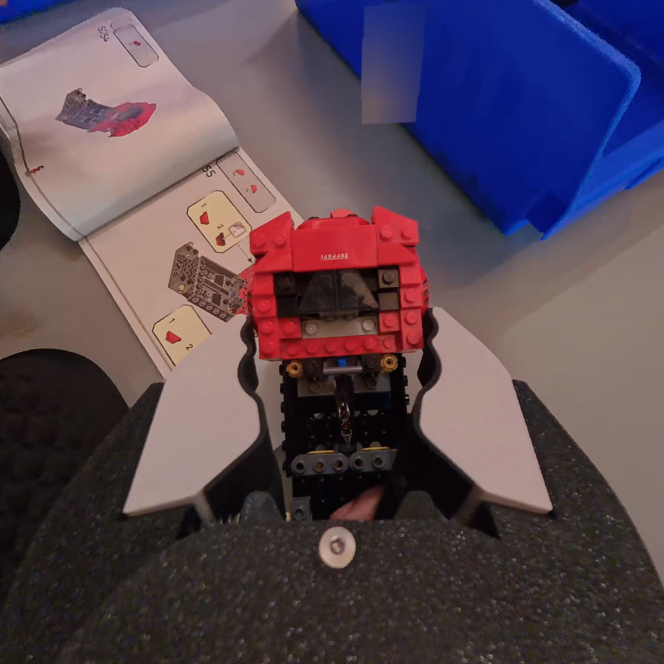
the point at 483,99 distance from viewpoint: 5.8 inches
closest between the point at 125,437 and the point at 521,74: the point at 125,437
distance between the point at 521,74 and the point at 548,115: 0.8 inches
